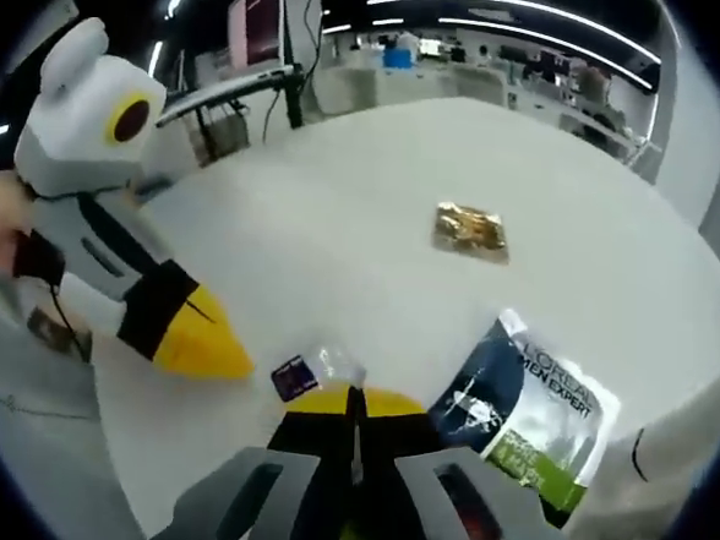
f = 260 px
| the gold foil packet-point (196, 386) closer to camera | point (196, 386) |
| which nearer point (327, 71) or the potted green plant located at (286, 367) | potted green plant not found |
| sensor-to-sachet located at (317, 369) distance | 134 mm |
